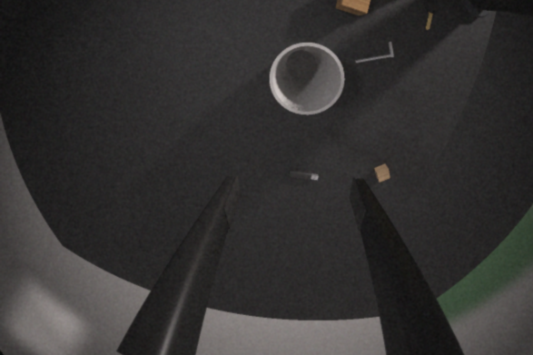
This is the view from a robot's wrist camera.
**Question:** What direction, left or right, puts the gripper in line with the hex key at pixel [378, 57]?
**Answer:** right

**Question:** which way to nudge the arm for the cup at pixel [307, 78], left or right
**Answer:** right

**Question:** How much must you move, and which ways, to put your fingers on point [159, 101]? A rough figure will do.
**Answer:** 220 millimeters to the left, 8 millimeters up, 198 millimeters forward

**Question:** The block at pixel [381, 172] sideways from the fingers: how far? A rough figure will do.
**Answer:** 151 millimeters to the right

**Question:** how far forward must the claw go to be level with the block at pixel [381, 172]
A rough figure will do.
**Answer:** 197 millimeters

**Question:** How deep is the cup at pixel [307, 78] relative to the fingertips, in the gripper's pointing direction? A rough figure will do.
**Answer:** 198 millimeters

